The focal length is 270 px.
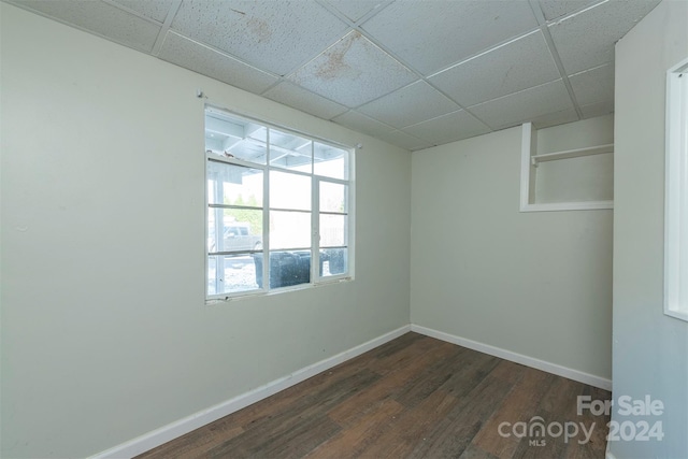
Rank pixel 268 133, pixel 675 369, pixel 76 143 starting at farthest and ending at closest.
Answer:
pixel 268 133 → pixel 76 143 → pixel 675 369

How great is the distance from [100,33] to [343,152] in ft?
7.11

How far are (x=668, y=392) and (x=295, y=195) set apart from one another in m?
2.80

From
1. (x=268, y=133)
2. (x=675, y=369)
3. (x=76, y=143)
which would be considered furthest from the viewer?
(x=268, y=133)

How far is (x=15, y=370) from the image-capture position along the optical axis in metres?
1.43

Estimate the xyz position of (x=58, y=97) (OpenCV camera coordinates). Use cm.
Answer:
(-162, -75, 154)

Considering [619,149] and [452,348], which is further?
[452,348]

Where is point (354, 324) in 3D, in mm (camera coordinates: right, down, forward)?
(121, 1118, 3203)

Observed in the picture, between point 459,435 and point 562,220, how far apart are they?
7.41ft

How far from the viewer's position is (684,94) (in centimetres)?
134

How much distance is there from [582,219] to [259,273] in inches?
124

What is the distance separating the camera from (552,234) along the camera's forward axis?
9.31ft

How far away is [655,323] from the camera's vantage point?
1.47 meters

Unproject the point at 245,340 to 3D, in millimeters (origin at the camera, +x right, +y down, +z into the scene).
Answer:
(-831, 935, 2289)

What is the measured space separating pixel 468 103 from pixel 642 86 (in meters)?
1.17

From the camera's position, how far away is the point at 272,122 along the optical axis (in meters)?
2.46

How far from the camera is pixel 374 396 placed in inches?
95.3

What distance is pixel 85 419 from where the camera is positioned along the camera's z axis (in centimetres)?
162

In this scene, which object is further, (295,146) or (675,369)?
(295,146)

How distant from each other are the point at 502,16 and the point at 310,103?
5.16 ft

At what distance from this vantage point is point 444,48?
1758 mm

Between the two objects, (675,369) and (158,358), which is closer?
(675,369)

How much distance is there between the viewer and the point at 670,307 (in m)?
1.37
